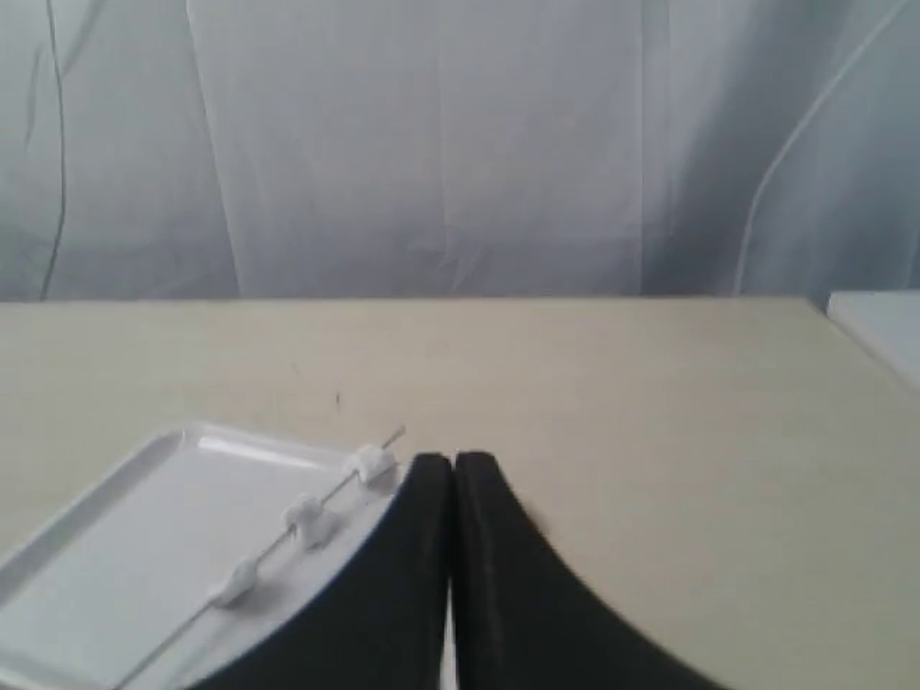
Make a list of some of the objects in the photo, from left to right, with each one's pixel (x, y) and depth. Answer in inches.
1. white tray: [94, 592]; 14.8 in
2. skewer with white pieces: [308, 519]; 16.0 in

